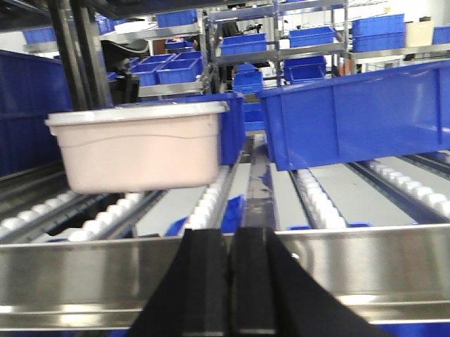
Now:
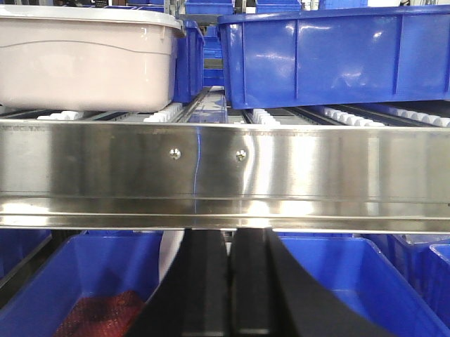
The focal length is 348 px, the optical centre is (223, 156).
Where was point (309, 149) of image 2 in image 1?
[358, 250]
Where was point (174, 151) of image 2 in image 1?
hidden
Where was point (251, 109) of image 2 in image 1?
[296, 171]
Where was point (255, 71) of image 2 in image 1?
[296, 134]
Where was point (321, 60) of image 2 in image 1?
[360, 118]
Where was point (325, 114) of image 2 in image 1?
[371, 167]
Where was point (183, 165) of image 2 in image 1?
hidden
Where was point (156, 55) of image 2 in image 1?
[205, 138]
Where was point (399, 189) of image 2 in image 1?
out of view
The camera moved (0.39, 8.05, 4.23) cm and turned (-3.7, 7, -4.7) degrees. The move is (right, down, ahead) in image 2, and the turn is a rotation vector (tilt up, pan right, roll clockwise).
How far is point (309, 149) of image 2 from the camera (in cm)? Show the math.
Same point in image 1: (358, 250)
Lens distortion: small
Without the rotation = (358, 250) rotated by (3.7, -7, 4.7) degrees = (303, 232)
Parallax in y = 232 - 149 = 83 px
Pixels from centre = 232 - 156 = 76 px
Depth = (focal length * move down - pixels from centre * move ahead) / parallax = (348 * 8.05 - 76 * 4.23) / 83 = (2801.4 - 321.48) / 83 = 2479.92 / 83 = 29.9 cm
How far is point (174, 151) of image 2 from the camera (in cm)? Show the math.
Same point in image 1: hidden, so can't triangulate
Depth by eye ≈ 30.4 cm
